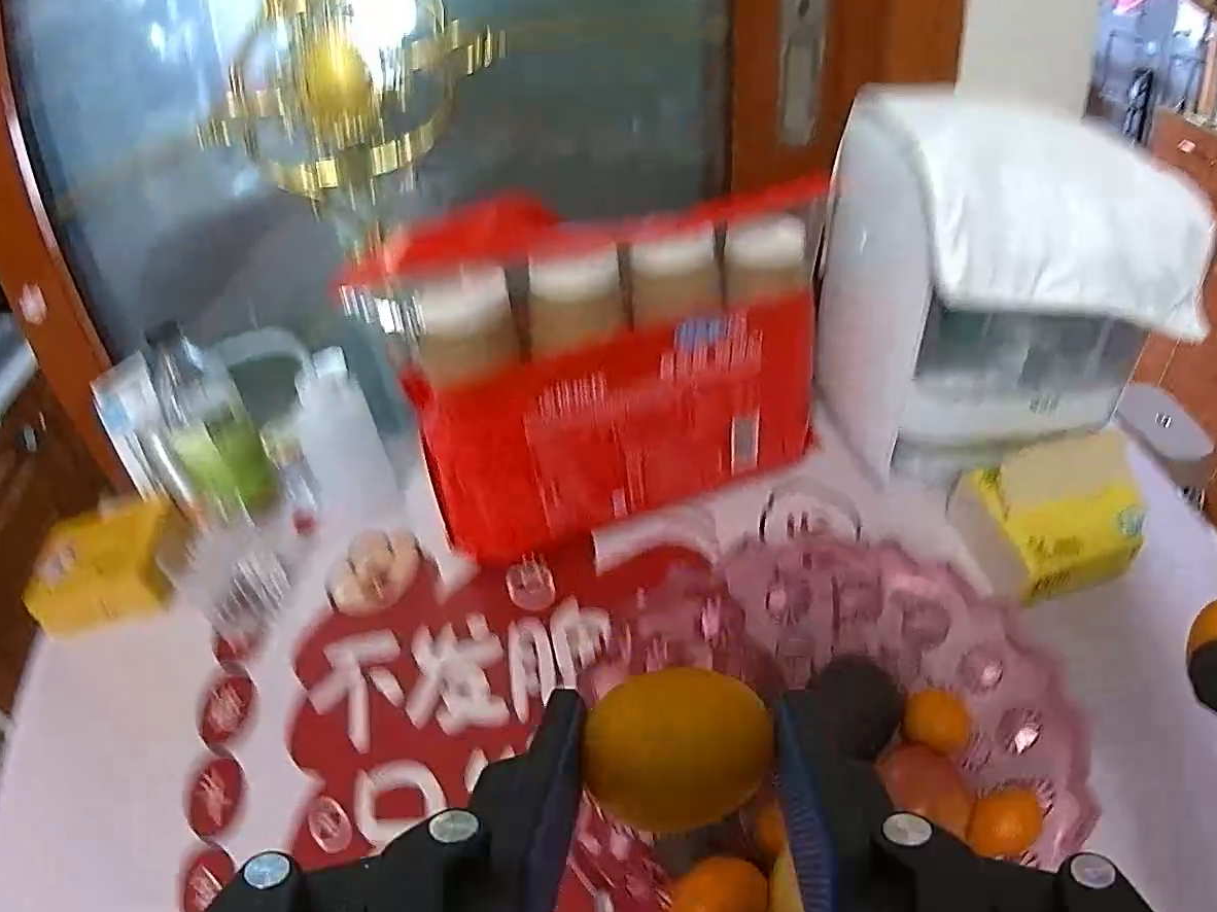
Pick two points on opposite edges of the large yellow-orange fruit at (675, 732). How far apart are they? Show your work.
Physical size: about 2.9 cm
Edges: (670, 668), (683, 831)
Size in the image = sqrt((683 - 670)^2 + (831 - 668)^2) = 164 px
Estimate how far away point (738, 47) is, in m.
0.356
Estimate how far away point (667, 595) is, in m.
0.336
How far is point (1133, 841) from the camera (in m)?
0.283
